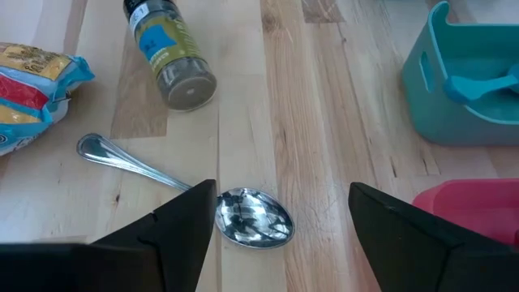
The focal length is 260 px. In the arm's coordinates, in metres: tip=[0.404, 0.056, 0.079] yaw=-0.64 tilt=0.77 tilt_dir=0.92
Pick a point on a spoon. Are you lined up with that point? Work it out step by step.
Spoon: pixel (243, 215)
Spot straight below the gripper: (275, 218)
Gap right in the picture ~ -0.021 m
Gap up in the picture ~ 0.002 m
Picture right, in the arm's axes = (cos(yaw), sin(yaw)) = (cos(-0.64), sin(-0.64)) = (0.802, -0.597)
Picture up, in the arm's axes = (-sin(yaw), cos(yaw)) = (0.597, 0.802)
Move = gap right * picture right + gap up * picture up = -0.021 * (0.802, -0.597) + 0.002 * (0.597, 0.802) = (-0.016, 0.014) m
Goal = tip + move = (0.404, 0.056) + (-0.016, 0.014) = (0.388, 0.070) m
Distance to move = sqrt((-0.016)**2 + 0.014**2) = 0.021 m
Lined up (within 0.02 m)? 0.021 >= 0.02, so no
